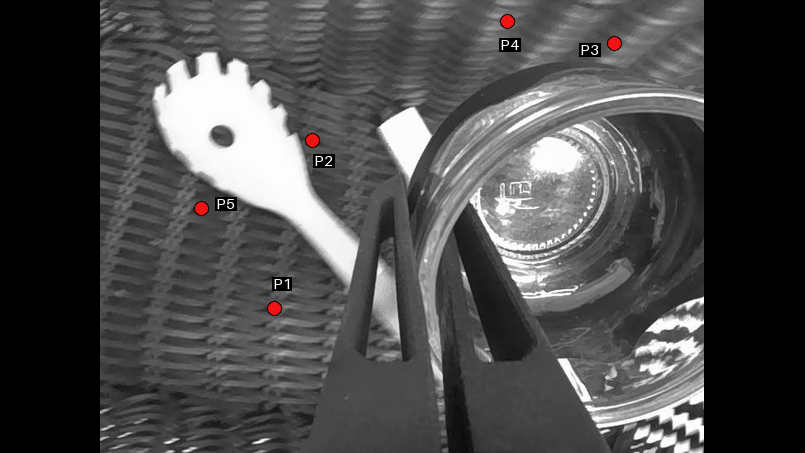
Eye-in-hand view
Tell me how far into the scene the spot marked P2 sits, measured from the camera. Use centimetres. Looks like 20.7 cm.
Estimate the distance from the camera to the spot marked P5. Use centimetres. Roughly 19.5 cm from the viewpoint.
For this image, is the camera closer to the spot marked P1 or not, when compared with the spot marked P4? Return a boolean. false
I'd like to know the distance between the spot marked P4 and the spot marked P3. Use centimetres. roughly 3.5 cm
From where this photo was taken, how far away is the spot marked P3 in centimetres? Estimated at 17.1 cm.
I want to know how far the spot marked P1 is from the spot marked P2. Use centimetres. It's about 6.6 cm.
